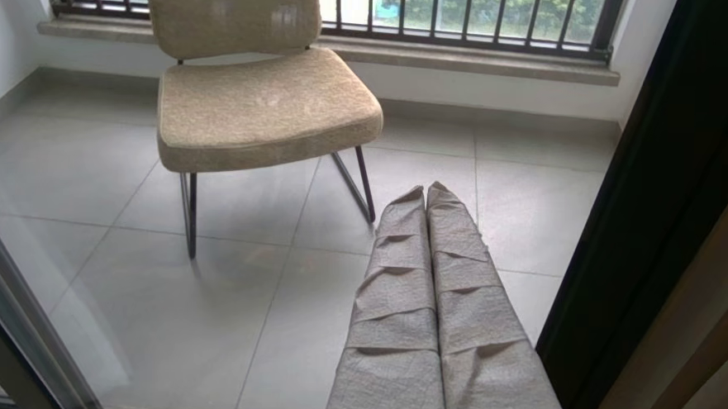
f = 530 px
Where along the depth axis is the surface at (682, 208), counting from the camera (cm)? Estimated at 53.7 cm.
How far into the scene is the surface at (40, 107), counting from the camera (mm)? The surface at (40, 107) sits about 2068 mm away.
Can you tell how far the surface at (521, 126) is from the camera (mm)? It's about 1996 mm away.
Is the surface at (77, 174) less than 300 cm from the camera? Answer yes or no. Yes
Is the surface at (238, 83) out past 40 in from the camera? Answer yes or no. Yes
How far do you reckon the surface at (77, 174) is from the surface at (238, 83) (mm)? About 665 mm.
